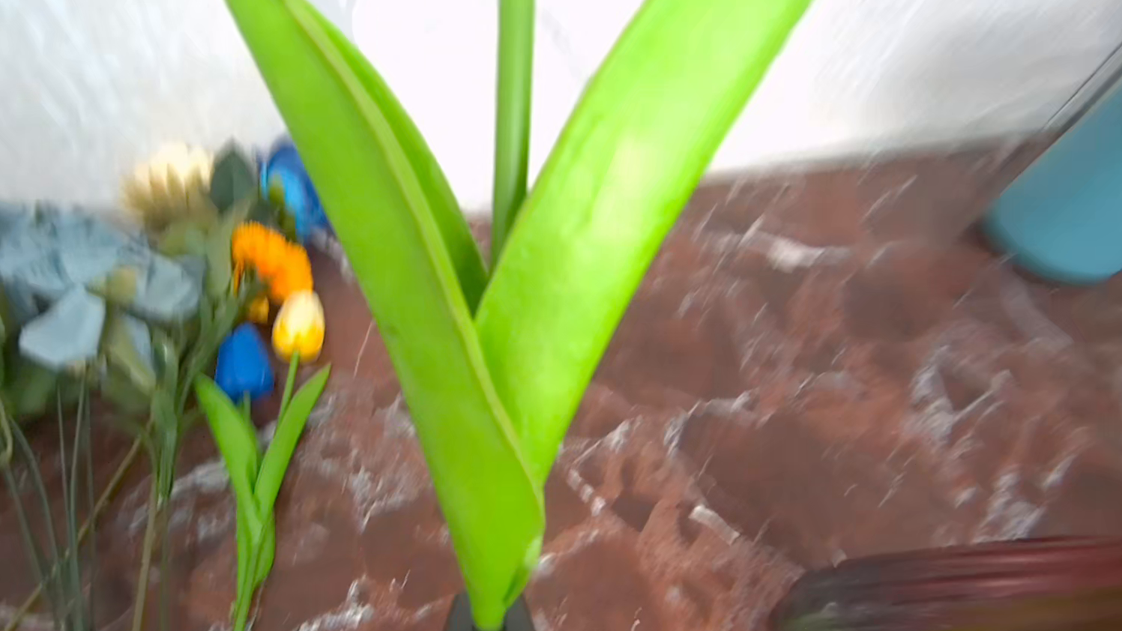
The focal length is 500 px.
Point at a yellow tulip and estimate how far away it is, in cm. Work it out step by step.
Pixel: (298, 331)
Opposite edges: (298, 291), (298, 353)
Size in the image = 353 − 291 = 62 px
Physical size ≈ 4.0 cm
Distance = focal length × physical size ÷ size in the image = 500 × 4.0 ÷ 62 = 32.3 cm
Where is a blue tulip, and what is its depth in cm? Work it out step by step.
Pixel: (243, 360)
Opposite edges: (227, 337), (258, 399)
Size in the image = √((258 − 227)² + (399 − 337)²) = 69 px
Physical size ≈ 4.2 cm
Distance = focal length × physical size ÷ size in the image = 500 × 4.2 ÷ 69 = 30.4 cm
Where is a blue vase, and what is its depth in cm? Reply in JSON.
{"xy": [1073, 197], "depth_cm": 39.5}
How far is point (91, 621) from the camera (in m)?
0.266
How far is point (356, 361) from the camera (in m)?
0.362
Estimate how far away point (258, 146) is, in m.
0.410
